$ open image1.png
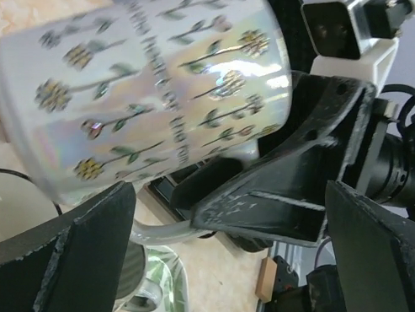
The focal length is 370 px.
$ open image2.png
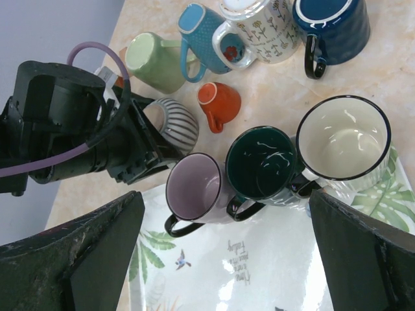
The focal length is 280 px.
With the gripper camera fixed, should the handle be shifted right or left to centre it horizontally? left
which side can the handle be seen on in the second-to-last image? left
